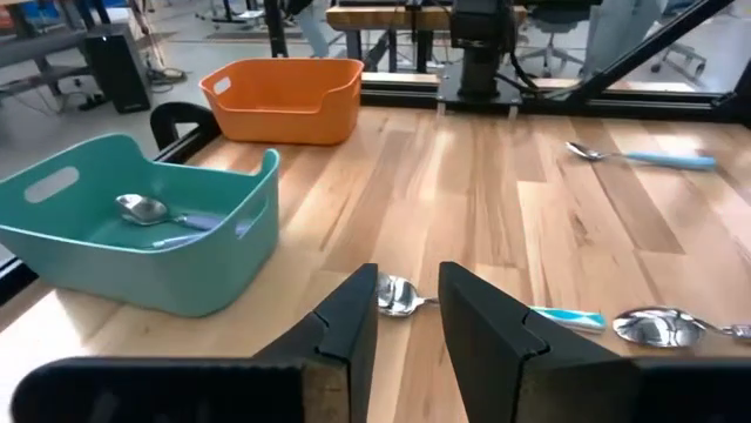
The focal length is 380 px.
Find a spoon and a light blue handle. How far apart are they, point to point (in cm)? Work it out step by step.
Spoon: at (655, 327), depth ≈ 25.7 cm
Light blue handle: at (684, 162), depth ≈ 43.4 cm
Gap in the image plane ≈ 21.4 cm
Depth gap = 43.4 - 25.7 = 17.7 cm
Straight-line distance = sqrt(gap in the image plane^2 + depth gap^2) = sqrt(21.4^2 + 17.7^2) = 27.8 cm
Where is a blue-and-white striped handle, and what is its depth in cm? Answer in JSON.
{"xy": [580, 321], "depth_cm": 26.0}
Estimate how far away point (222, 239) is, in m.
0.249
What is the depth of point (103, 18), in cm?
345.6
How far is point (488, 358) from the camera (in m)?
0.072
